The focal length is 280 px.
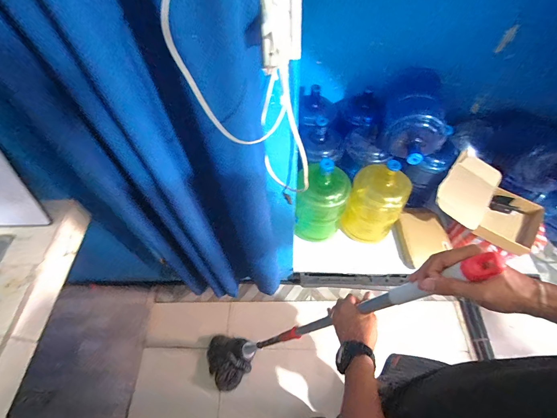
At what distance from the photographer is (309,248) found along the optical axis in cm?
150.3

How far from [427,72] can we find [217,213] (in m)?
1.276

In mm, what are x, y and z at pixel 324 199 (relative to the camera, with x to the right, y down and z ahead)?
(199, -40, 1212)

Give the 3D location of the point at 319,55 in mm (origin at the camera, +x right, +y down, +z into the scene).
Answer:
(205, -767, 1407)

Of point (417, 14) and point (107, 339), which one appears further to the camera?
point (107, 339)

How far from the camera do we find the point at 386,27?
1125mm

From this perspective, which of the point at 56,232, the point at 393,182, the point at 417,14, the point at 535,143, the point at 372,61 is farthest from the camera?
the point at 535,143

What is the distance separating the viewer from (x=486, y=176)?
52.77 inches

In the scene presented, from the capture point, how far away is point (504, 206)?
1.301 meters

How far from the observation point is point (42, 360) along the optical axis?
52.44 inches

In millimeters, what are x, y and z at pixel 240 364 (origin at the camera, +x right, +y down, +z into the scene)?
(-173, 713, 1289)

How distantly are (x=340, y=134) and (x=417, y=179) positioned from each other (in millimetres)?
438

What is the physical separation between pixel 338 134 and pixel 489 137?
914mm

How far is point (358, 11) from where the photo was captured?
3.394 ft

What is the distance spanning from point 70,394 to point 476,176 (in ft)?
6.978

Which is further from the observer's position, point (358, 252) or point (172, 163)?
point (358, 252)

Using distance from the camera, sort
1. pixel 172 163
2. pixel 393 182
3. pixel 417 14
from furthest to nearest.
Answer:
pixel 393 182 → pixel 417 14 → pixel 172 163

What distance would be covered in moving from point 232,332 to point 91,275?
77.3 centimetres

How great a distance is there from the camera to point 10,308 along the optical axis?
69.9cm

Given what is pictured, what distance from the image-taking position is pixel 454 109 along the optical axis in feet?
5.306

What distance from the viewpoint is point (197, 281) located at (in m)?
1.281

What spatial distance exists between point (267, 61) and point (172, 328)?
1.384 metres

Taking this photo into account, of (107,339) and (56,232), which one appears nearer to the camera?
(56,232)
